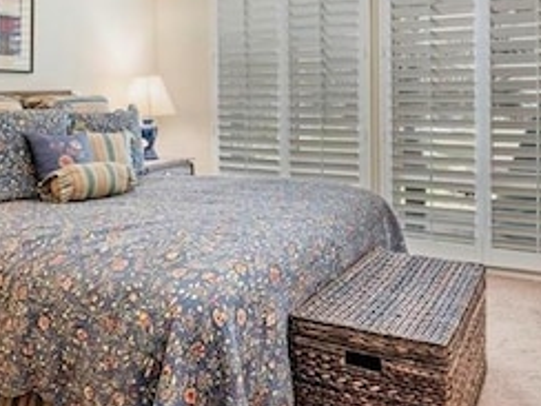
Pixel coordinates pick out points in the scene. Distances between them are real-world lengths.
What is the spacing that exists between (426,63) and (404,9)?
0.37m

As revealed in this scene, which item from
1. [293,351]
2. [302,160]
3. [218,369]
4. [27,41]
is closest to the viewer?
[218,369]

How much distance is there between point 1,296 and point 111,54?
2.68 m

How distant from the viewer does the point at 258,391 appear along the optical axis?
66.7 inches

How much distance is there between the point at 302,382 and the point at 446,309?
48cm

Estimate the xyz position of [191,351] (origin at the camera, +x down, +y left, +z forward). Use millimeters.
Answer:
(349, 192, 1560)

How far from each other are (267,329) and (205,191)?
1.07m

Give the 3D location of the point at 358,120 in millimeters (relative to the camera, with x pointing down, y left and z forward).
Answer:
(-555, -575, 3907)

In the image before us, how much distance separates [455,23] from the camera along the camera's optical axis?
3.48 metres

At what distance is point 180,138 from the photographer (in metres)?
4.62

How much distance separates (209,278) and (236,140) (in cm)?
284

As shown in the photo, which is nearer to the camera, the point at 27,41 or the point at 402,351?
the point at 402,351

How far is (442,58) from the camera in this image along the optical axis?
11.7ft

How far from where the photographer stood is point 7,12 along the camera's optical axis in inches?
132

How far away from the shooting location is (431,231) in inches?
149

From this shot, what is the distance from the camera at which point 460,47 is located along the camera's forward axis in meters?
3.49

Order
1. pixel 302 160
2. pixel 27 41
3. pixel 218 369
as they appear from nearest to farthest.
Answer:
pixel 218 369
pixel 27 41
pixel 302 160

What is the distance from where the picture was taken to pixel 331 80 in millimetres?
3946

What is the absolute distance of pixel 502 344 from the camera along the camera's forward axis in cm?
276

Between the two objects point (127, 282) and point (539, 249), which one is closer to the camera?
point (127, 282)

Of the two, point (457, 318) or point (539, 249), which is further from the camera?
point (539, 249)

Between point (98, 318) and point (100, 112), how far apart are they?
162 centimetres

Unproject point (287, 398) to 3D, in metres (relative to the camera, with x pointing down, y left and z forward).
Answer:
(0.52, -0.05, 1.78)
